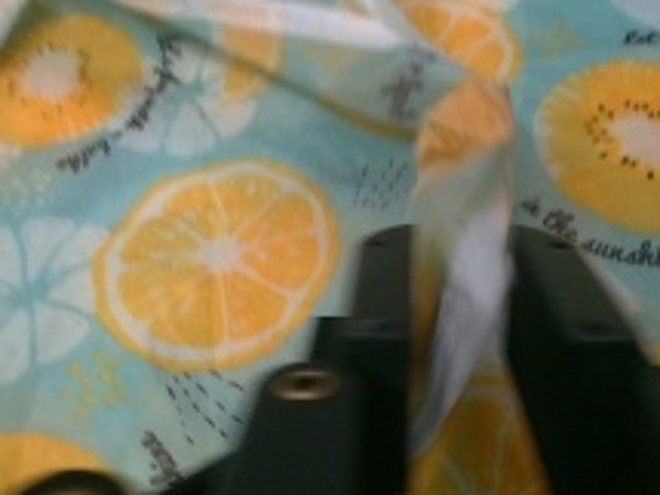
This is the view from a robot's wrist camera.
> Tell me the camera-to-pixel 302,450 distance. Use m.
0.063
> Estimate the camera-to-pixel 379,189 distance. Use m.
0.156
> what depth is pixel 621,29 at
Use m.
0.172
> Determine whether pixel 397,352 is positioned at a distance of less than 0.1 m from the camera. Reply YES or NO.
YES
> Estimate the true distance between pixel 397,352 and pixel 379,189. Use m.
0.084
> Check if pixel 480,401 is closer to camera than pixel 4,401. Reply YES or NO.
YES
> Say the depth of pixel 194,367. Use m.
0.132
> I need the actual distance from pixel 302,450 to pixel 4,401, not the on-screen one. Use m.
0.099
